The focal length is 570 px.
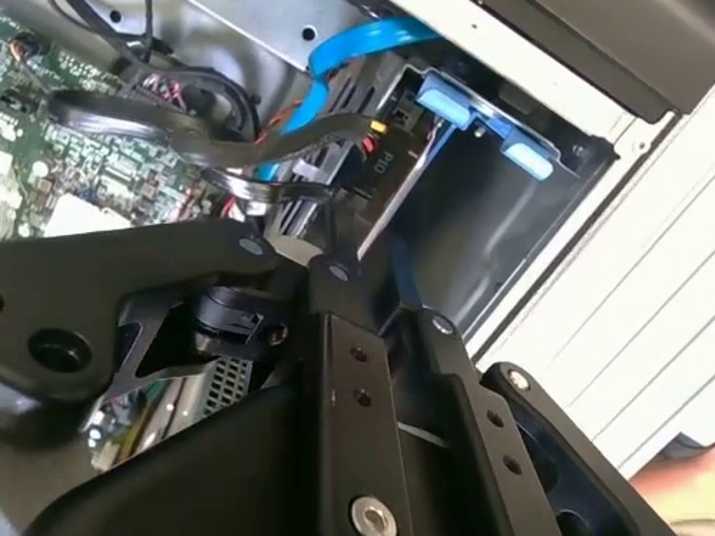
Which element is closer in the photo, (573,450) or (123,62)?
(573,450)

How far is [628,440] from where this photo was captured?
1.462 ft

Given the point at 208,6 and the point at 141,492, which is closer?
the point at 141,492

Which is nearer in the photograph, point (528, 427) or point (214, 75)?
point (528, 427)

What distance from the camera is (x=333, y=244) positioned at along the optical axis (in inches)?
5.44

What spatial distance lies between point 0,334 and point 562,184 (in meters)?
0.173

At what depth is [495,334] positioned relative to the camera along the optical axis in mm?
201

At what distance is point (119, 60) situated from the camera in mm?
293

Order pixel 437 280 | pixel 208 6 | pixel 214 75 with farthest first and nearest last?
pixel 214 75 → pixel 437 280 → pixel 208 6

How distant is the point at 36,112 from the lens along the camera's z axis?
0.968ft

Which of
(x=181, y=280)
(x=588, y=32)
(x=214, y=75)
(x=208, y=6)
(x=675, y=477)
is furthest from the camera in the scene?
(x=675, y=477)

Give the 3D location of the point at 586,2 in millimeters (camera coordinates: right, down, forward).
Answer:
(60, -69, 149)

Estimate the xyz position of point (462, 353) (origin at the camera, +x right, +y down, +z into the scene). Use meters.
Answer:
(0.022, 0.018, 0.118)

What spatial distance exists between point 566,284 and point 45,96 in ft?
1.084

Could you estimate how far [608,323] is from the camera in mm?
392

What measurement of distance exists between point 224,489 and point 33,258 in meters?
0.042

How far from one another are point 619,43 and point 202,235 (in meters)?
0.122

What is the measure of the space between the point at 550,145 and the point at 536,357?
0.827 feet

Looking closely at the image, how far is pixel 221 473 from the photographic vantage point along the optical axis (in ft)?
0.230

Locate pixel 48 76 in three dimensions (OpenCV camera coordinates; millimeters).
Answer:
(-162, -100, 288)

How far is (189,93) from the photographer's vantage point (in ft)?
0.979

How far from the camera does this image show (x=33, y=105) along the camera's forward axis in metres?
0.293

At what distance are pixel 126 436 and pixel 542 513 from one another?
36.4 cm
